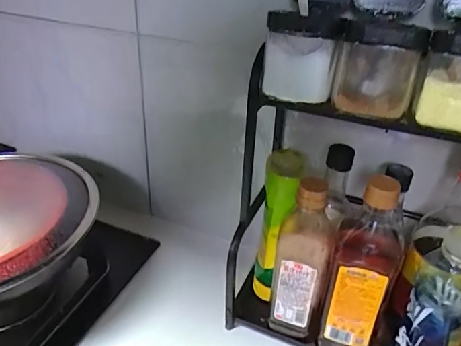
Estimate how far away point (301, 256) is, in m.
0.509
